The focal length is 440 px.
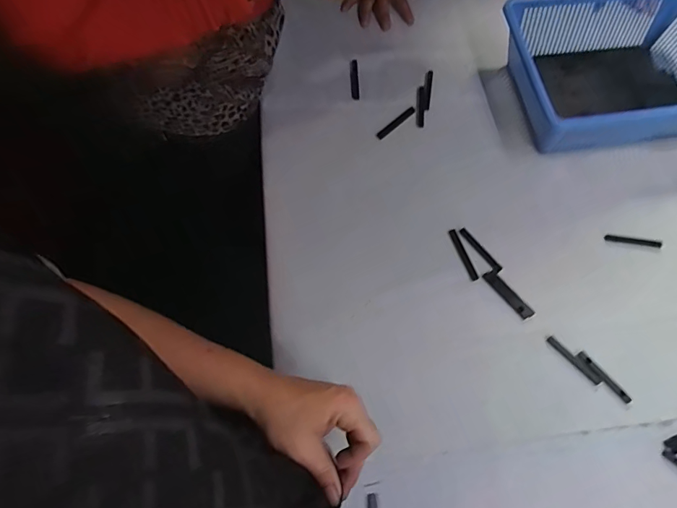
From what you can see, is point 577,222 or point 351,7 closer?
point 577,222

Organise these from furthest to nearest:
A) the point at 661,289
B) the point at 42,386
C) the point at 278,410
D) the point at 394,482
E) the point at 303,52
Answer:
the point at 303,52 > the point at 661,289 > the point at 394,482 > the point at 278,410 > the point at 42,386

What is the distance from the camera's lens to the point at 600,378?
483 millimetres

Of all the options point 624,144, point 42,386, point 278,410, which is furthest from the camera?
point 624,144

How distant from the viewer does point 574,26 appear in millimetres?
653

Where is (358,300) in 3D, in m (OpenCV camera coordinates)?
(0.029, 0.058, 0.550)

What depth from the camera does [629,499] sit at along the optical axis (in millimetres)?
438

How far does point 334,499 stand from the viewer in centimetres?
37.2

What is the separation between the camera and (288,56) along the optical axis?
0.745 m

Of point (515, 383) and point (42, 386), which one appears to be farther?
point (515, 383)

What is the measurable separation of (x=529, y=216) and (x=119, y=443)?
1.696ft

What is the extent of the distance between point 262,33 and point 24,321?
1.594ft

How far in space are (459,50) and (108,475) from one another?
731mm

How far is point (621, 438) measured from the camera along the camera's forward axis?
0.459 meters

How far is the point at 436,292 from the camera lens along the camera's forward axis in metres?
0.539

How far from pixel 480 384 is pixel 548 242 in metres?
0.213

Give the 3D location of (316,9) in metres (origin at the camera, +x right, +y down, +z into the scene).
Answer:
(-0.032, -0.430, 0.775)

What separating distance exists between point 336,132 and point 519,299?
1.190 ft

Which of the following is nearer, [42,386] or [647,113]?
[42,386]

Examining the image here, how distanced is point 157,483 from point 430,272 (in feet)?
1.284

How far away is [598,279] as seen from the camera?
53.1cm

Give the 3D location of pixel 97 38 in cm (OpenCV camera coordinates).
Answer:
(-21.9, -20.1, 44.4)

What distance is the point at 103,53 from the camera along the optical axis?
464 millimetres
